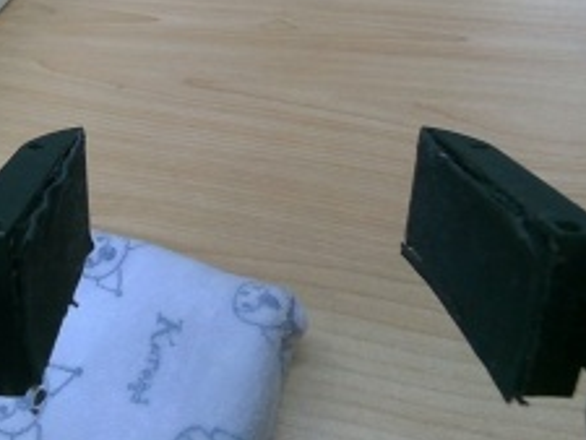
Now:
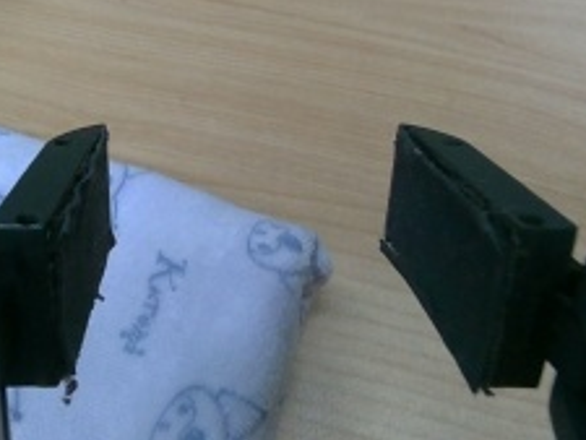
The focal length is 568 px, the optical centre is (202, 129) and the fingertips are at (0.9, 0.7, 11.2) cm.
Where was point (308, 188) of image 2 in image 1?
[286, 253]
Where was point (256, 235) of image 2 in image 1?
[240, 296]
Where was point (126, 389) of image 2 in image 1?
[134, 433]
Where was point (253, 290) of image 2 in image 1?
[239, 343]
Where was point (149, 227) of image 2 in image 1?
[150, 292]
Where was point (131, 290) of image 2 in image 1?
[135, 347]
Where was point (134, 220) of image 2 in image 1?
[137, 287]
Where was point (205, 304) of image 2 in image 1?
[199, 357]
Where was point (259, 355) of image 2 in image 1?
[245, 398]
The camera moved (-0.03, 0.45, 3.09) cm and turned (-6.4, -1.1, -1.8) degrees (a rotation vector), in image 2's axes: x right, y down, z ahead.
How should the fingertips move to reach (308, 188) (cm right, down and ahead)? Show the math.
Match in image 1: (286, 253)
Lens distortion: small, but the point shifts too little to triangulate reliably
Depth ≈ 19.5 cm
Right of the camera = (x − centre x) × depth / focal length = (308 − 202) × 19.5 / 568 = 3.6 cm
Down from the camera = (y − centre y) × depth / focal length = (188 − 129) × 19.5 / 568 = 2.0 cm
From the fingertips = (right, down, depth) − fingertips = (3.6, 2.0, 19.5) − (0.9, 0.7, 11.2) = (2.7, 1.3, 8.3) cm
Between the fingers? no
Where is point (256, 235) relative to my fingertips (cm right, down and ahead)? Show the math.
Match in image 1: (240, 296)
Lens distortion: small
Without the rotation = (240, 296) rotated by (6.4, 1.1, 1.8) degrees = (246, 230)
Parallax in x = 246 − 256 = -10 px
Pixels from centre = 246 − 202 = 44 px
Depth = (focal length × move right − pixels from centre × move ahead) / parallax = (568 × (-0.03) − 44 × 3.09) / (-10) = (-17.04 − 135.96) / (-10) = -153 / (-10) = 15.3 cm
Right of the camera = (x − centre x) × depth / focal length = (256 − 202) × 15.3 / 568 = 1.5 cm
Down from the camera = (y − centre y) × depth / focal length = (235 − 129) × 15.3 / 568 = 2.9 cm
From the fingertips = (right, down, depth) − fingertips = (1.5, 2.9, 15.3) − (0.9, 0.7, 11.2) = (0.6, 2.2, 4.1) cm
Between the fingers? no
